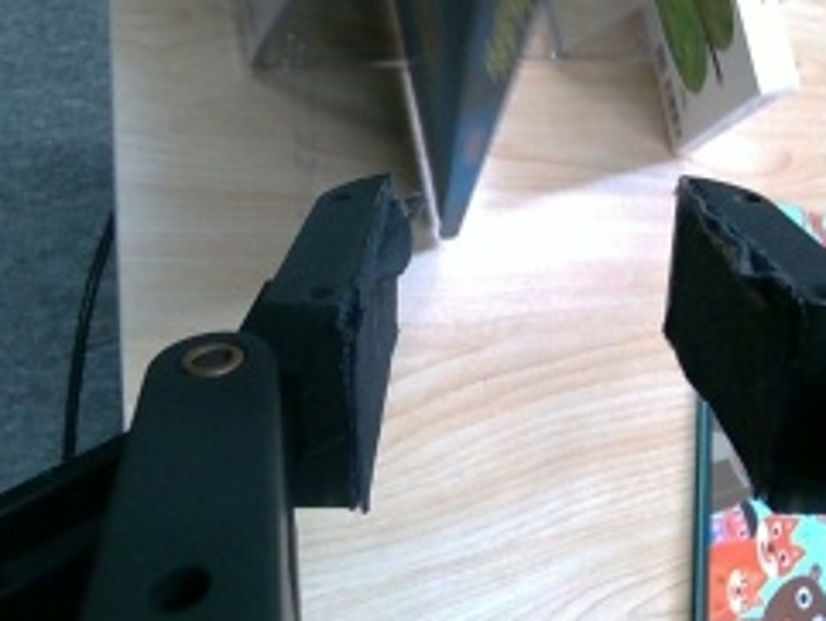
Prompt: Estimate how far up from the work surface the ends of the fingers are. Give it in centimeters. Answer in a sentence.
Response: I'd estimate 20.9 cm.

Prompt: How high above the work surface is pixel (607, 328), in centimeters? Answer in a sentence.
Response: Its height is 0.0 cm.

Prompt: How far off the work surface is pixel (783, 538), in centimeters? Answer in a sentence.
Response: Its height is 1.7 cm.

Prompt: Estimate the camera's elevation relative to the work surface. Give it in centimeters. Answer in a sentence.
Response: The camera is at 30.3 cm.

